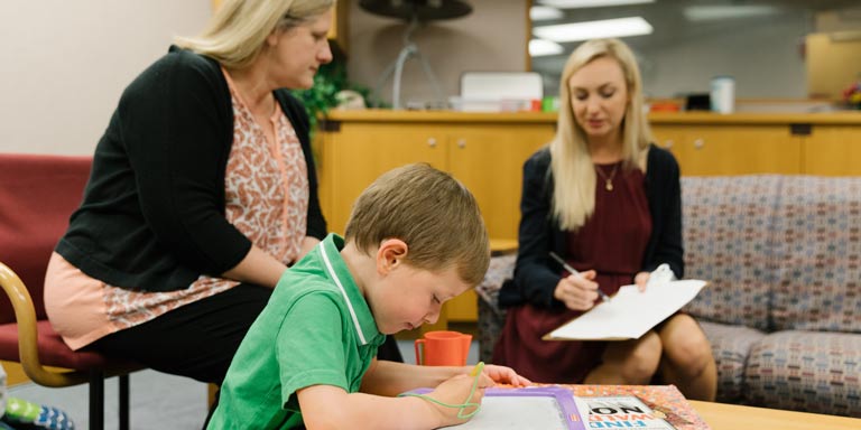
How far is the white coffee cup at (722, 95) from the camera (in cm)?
353.9
